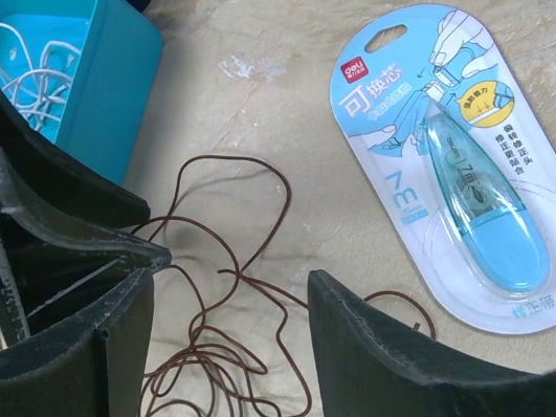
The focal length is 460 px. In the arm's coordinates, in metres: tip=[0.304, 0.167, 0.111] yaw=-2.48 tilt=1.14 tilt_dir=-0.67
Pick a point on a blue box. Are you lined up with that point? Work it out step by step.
Blue box: at (64, 7)
Going straight down, the gripper lands at: (319, 293)
Gap right in the image ≈ -0.174 m
Gap up in the image ≈ 0.209 m
Image right, in the arm's axes = (cos(yaw), sin(yaw)) = (cos(-2.48), sin(-2.48)) = (-0.789, -0.614)
Image up, in the arm's axes = (-sin(yaw), cos(yaw)) = (0.614, -0.789)
Move = gap right × image right + gap up × image up = -0.174 × (-0.789, -0.614) + 0.209 × (0.614, -0.789) = (0.266, -0.058) m
Target = tip + move = (0.304, 0.167) + (0.266, -0.058) = (0.570, 0.109) m
Length of the move = √(0.266² + (-0.058)²) = 0.272 m
Lined up (within 0.02 m)? 0.272 ≥ 0.02, so no
